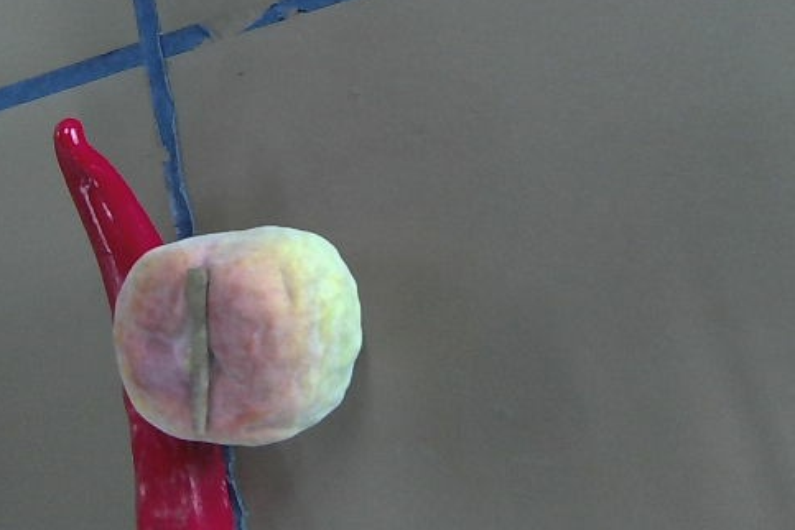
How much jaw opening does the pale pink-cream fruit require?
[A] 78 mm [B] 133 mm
A

